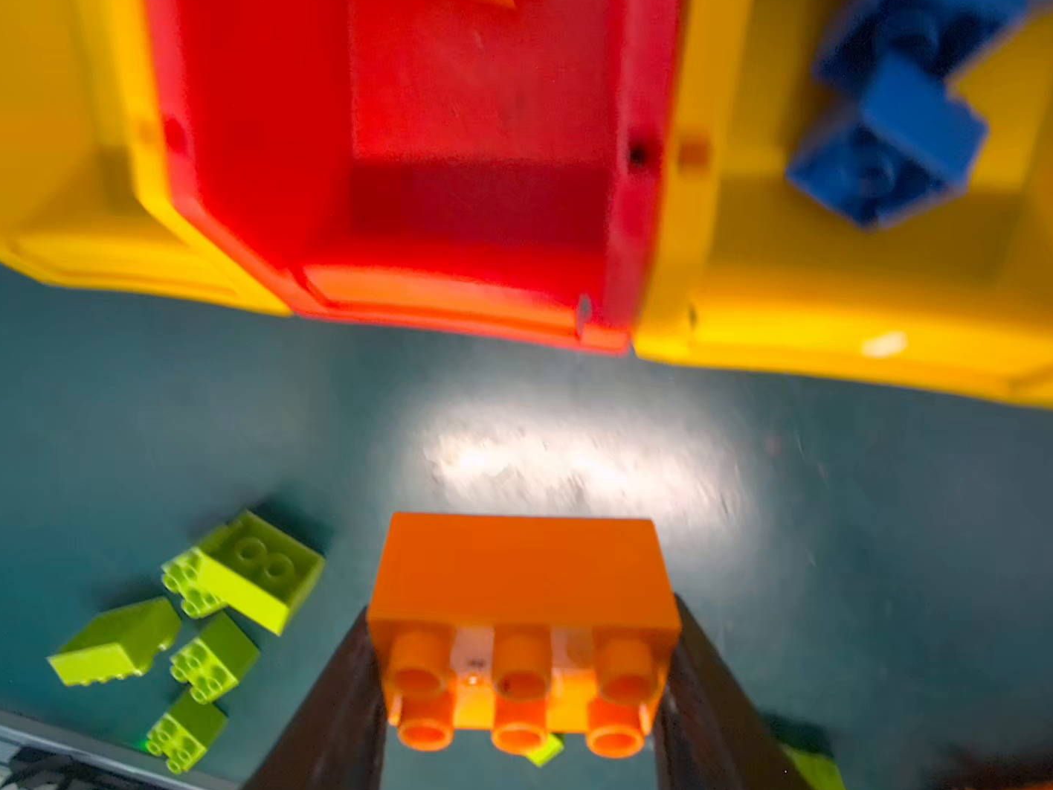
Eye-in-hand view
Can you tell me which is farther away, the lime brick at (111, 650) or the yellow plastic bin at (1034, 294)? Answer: lime brick
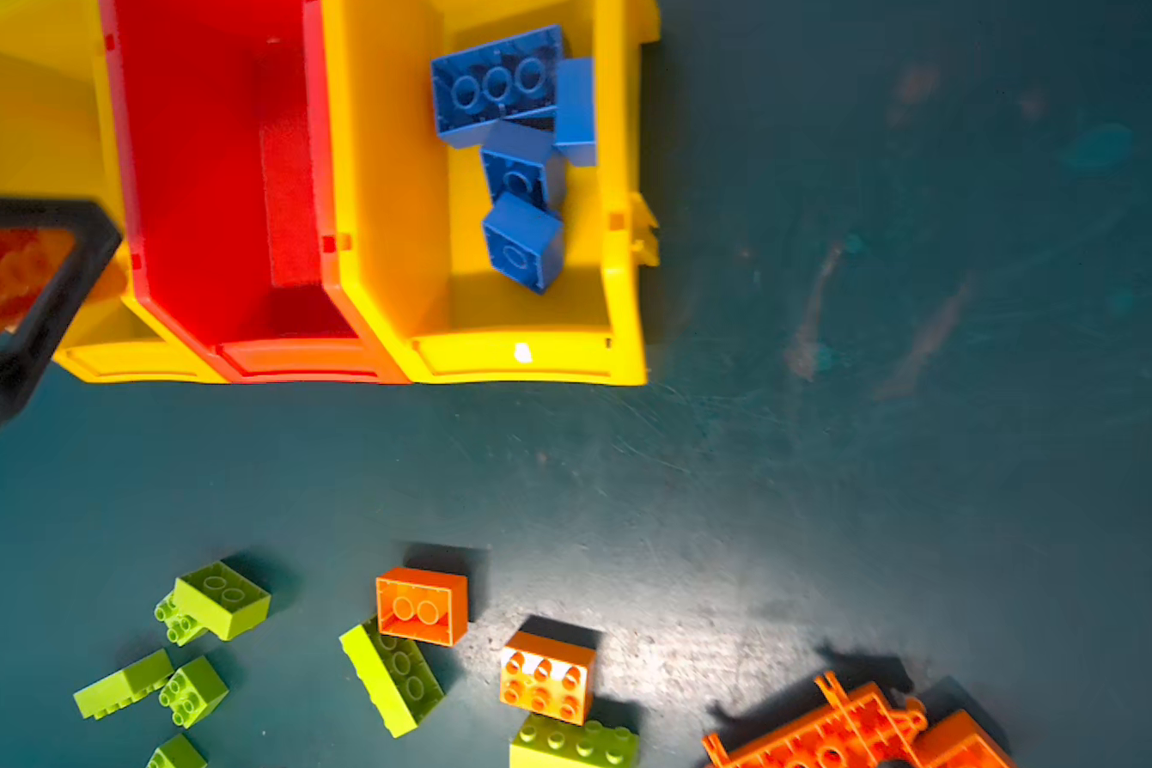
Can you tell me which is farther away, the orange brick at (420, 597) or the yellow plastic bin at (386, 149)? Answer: orange brick
